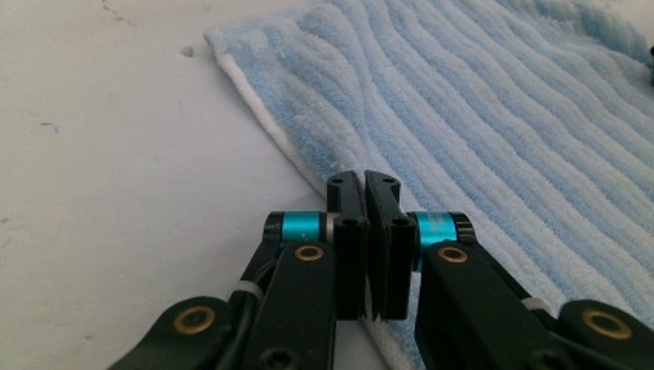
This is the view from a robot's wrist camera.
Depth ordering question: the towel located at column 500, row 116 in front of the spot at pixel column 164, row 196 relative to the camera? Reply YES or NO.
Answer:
NO.
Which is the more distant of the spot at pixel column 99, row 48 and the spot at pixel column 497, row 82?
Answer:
The spot at pixel column 497, row 82 is deeper.
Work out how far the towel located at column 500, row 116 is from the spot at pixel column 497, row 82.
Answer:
I'd say 2.4 cm.
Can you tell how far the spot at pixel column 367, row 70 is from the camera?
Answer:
Somewhere near 15.9 cm.
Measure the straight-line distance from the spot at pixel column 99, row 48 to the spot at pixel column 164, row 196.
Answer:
approx 8.0 cm
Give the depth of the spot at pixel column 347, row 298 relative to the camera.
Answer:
Roughly 7.9 cm.
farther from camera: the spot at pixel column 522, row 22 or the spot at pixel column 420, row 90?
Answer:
the spot at pixel column 522, row 22
